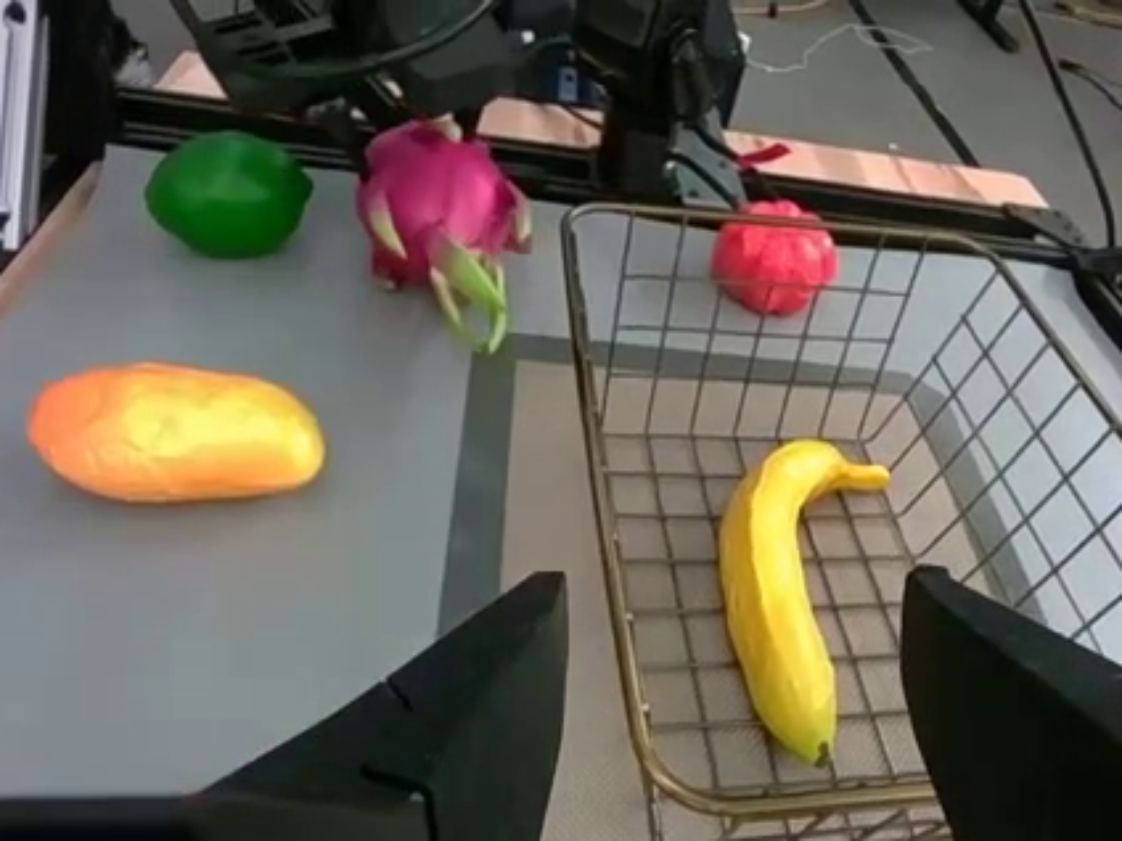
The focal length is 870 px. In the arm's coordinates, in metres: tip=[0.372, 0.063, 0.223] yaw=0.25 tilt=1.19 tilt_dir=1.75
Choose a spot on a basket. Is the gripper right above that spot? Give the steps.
Basket: at (1043, 538)
Spot straight below the gripper: below the picture
Offset right in the picture ≈ 0.237 m
Offset up in the picture ≈ 0.256 m
Picture right, in the arm's axes = (cos(yaw), sin(yaw)) = (cos(0.25), sin(0.25)) = (0.969, 0.247)
Picture up, in the arm's axes = (-sin(yaw), cos(yaw)) = (-0.247, 0.969)
Move = offset right × picture right + offset up × picture up = 0.237 × (0.969, 0.247) + 0.256 × (-0.247, 0.969) = (0.166, 0.307) m
Target = tip + move = (0.372, 0.063) + (0.166, 0.307) = (0.538, 0.370) m
Length of the move = √(0.166² + 0.307²) = 0.349 m
Lined up (within 0.02 m)? 0.349 ≥ 0.02, so no
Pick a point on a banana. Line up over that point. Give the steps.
Banana: at (803, 472)
Spot straight below the gripper: below the picture
Offset right in the picture ≈ 0.087 m
Offset up in the picture ≈ 0.244 m
Picture right, in the arm's axes = (cos(yaw), sin(yaw)) = (cos(0.25), sin(0.25)) = (0.969, 0.247)
Picture up, in the arm's axes = (-sin(yaw), cos(yaw)) = (-0.247, 0.969)
Move = offset right × picture right + offset up × picture up = 0.087 × (0.969, 0.247) + 0.244 × (-0.247, 0.969) = (0.024, 0.258) m
Target = tip + move = (0.372, 0.063) + (0.024, 0.258) = (0.396, 0.321) m
Length of the move = √(0.024² + 0.258²) = 0.259 m
Lined up to begin with (within 0.02 m)? 0.259 ≥ 0.02, so no
